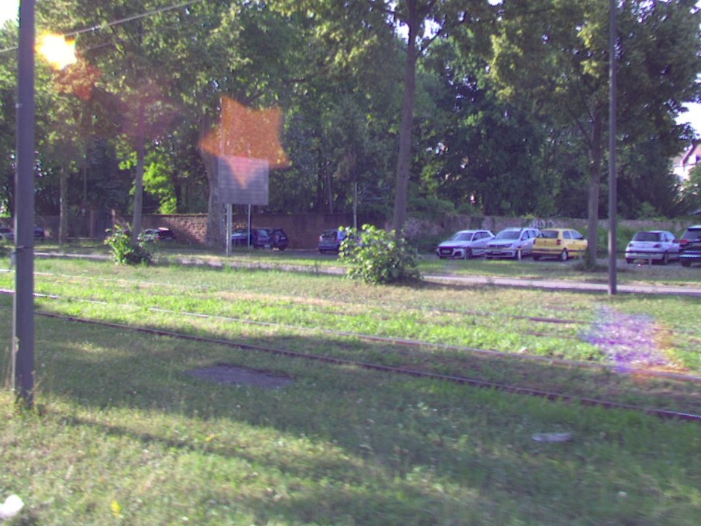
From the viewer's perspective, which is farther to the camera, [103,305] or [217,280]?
[217,280]

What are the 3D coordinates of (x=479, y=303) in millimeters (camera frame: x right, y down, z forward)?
(2313, 686, 13671)

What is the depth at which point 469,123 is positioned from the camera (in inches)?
2626

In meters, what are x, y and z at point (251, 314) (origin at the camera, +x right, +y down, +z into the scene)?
(-1.49, 0.75, 11.41)

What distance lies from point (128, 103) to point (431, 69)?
9581 mm

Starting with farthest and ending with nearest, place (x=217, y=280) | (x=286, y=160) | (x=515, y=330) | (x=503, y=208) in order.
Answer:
(x=503, y=208) → (x=286, y=160) → (x=217, y=280) → (x=515, y=330)

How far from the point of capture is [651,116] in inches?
1032

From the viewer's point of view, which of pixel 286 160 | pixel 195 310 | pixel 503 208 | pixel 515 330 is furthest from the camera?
pixel 503 208

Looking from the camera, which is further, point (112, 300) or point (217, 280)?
point (217, 280)

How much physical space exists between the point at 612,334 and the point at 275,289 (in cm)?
869

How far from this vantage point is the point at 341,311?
489 inches

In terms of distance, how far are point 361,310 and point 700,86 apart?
53.7 ft

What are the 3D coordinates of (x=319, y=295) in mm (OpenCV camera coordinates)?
(-613, 625, 15025)

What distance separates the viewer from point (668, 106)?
2393 cm

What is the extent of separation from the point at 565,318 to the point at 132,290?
9.31 metres

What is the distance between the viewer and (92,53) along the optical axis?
2205 cm

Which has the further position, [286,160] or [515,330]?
[286,160]

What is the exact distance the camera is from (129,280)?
1942cm

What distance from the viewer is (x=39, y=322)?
426 inches

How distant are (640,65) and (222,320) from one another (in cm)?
1630

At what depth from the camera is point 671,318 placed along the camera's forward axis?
11265mm

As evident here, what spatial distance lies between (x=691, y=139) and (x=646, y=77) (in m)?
3.71

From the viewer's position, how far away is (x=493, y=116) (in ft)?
221
